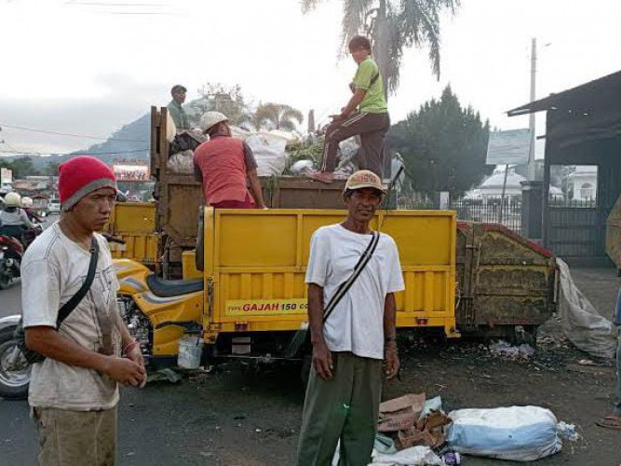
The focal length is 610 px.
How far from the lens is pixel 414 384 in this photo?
570cm

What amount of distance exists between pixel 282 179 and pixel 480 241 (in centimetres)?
220

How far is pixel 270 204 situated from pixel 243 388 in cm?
197

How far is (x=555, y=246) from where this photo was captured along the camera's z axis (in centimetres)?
1542

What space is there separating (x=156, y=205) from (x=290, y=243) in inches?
92.1

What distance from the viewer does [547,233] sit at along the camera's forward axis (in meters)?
15.3

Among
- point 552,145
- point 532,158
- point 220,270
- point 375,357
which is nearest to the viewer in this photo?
point 375,357

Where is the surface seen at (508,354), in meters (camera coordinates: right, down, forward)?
(2.18, 1.33, 6.65)

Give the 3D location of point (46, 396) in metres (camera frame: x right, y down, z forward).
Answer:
(-0.92, 0.57, 2.12)

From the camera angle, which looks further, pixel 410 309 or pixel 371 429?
pixel 410 309

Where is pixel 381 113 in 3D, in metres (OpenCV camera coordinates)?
(0.73, -1.24, 6.27)

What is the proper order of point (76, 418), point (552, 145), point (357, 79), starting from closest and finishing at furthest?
point (76, 418) → point (357, 79) → point (552, 145)

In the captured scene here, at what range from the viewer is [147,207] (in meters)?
9.71

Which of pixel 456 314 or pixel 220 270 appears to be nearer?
pixel 220 270

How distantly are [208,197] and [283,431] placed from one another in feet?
6.94

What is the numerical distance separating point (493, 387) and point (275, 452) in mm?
2428

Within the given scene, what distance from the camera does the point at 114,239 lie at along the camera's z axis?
4875 mm

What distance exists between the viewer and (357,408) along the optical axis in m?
3.05

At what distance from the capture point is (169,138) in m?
6.58

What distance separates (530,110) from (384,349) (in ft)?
43.3

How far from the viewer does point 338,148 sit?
6757 millimetres

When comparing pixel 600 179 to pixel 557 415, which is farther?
pixel 600 179

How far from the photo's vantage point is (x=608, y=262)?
50.4 feet
